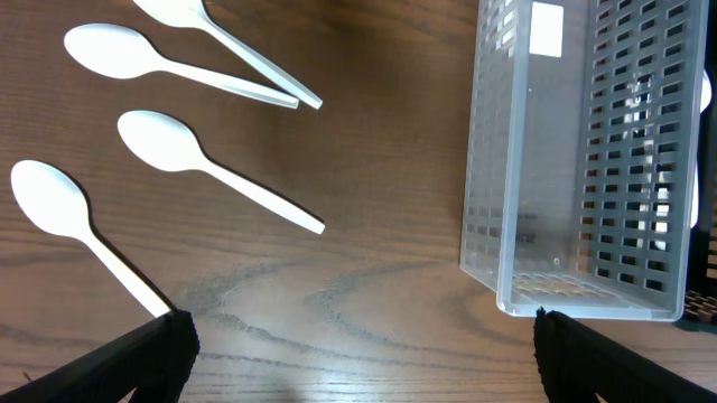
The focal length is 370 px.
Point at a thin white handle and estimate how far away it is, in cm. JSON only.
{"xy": [252, 190], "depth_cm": 27.6}
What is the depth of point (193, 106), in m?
0.27
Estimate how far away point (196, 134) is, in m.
0.27
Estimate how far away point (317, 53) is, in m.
0.28
